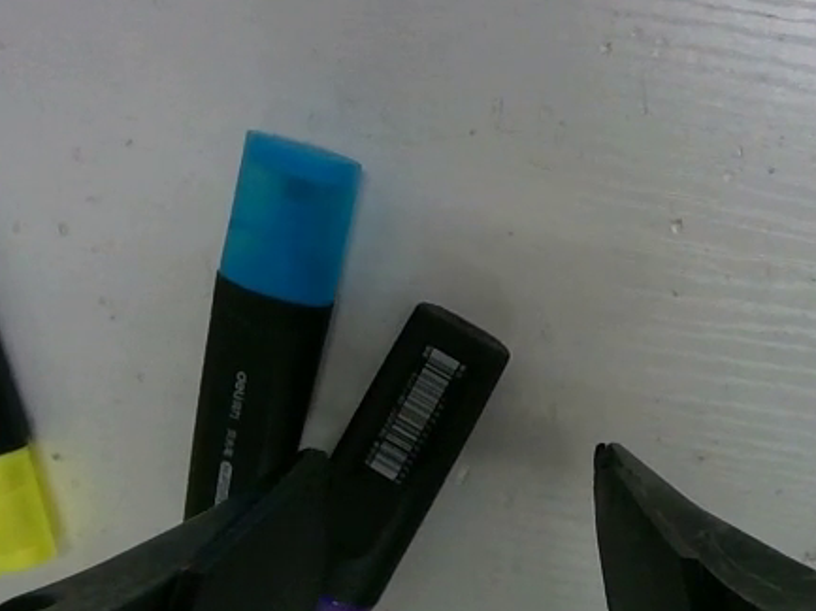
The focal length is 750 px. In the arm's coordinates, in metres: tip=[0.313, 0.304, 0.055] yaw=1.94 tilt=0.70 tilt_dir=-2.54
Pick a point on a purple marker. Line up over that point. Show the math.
Purple marker: pixel (400, 445)
Where the gripper would land: (482, 433)
Error right in the image ≈ -0.017 m
Error up in the image ≈ -0.002 m
Image right, in the arm's axes = (cos(yaw), sin(yaw)) = (cos(1.94), sin(1.94)) = (-0.361, 0.933)
Image up, in the arm's axes = (-sin(yaw), cos(yaw)) = (-0.933, -0.361)
Move = error right × image right + error up × image up = -0.017 × (-0.361, 0.933) + (-0.002) × (-0.933, -0.361) = (0.008, -0.015) m
Goal = tip + move = (0.313, 0.304) + (0.008, -0.015) = (0.321, 0.289) m
Length of the move = √(0.008² + (-0.015)²) = 0.017 m
Lined up to begin with (within 0.02 m)? 0.017 < 0.02, so yes
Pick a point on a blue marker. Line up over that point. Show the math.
Blue marker: pixel (268, 332)
Where the gripper would land: (482, 433)
Error right in the image ≈ -0.046 m
Error up in the image ≈ 0.023 m
Image right, in the arm's axes = (cos(yaw), sin(yaw)) = (cos(1.94), sin(1.94)) = (-0.361, 0.933)
Image up, in the arm's axes = (-sin(yaw), cos(yaw)) = (-0.933, -0.361)
Move = error right × image right + error up × image up = -0.046 × (-0.361, 0.933) + 0.023 × (-0.933, -0.361) = (-0.005, -0.051) m
Goal = tip + move = (0.313, 0.304) + (-0.005, -0.051) = (0.308, 0.253) m
Length of the move = √((-0.005)² + (-0.051)²) = 0.051 m
Lined up to begin with (within 0.02 m)? 0.051 ≥ 0.02, so no
